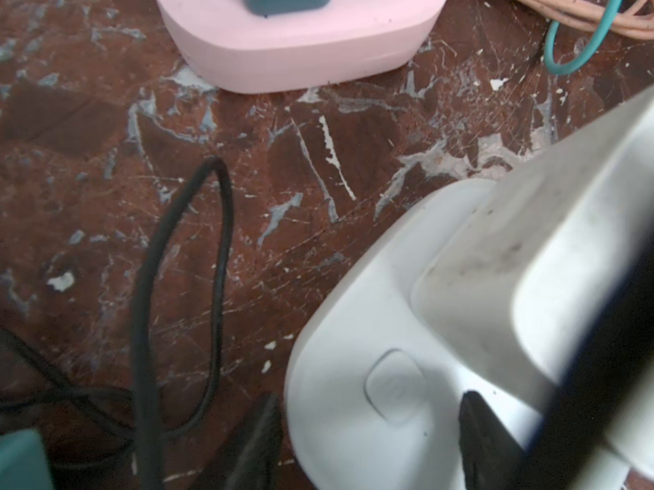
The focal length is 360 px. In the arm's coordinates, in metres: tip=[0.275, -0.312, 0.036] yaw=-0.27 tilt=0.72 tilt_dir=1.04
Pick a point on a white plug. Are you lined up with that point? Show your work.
White plug: at (552, 251)
Where the gripper would land if lowered straight down: (367, 416)
Error right in the image ~ 0.011 m
Error up in the image ~ 0.034 m
Image right, in the arm's axes = (cos(yaw), sin(yaw)) = (cos(-0.27), sin(-0.27)) = (0.964, -0.267)
Image up, in the arm's axes = (-sin(yaw), cos(yaw)) = (0.267, 0.964)
Move = error right * image right + error up * image up = 0.011 * (0.964, -0.267) + 0.034 * (0.267, 0.964) = (0.020, 0.030) m
Goal = tip + move = (0.275, -0.312) + (0.020, 0.030) = (0.295, -0.282) m
Length of the move = sqrt(0.020**2 + 0.030**2) = 0.036 m
Lined up (within 0.02 m)? 0.036 >= 0.02, so no
